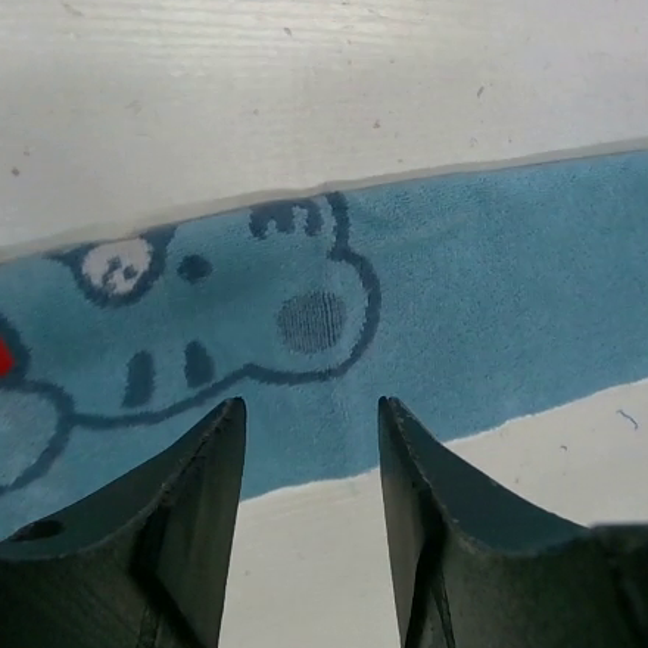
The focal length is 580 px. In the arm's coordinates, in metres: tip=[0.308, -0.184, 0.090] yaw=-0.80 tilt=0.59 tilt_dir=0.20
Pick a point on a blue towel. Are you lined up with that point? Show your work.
Blue towel: at (488, 298)
Going straight down, the gripper lands at: (257, 316)
Gap right in the image ≈ 0.103 m
Gap up in the image ≈ -0.008 m, after correcting for the viewing angle (in raw pixels, the point is above the landing spot)
Image right, in the arm's axes = (cos(yaw), sin(yaw)) = (cos(-0.80), sin(-0.80)) = (0.697, -0.717)
Image up, in the arm's axes = (-sin(yaw), cos(yaw)) = (0.717, 0.697)
Move = gap right * image right + gap up * image up = 0.103 * (0.697, -0.717) + (-0.008) * (0.717, 0.697) = (0.066, -0.079) m
Target = tip + move = (0.308, -0.184) + (0.066, -0.079) = (0.374, -0.263) m
Distance to move = sqrt(0.066^2 + (-0.079)^2) = 0.103 m
Lined up (within 0.02 m)? 0.103 >= 0.02, so no
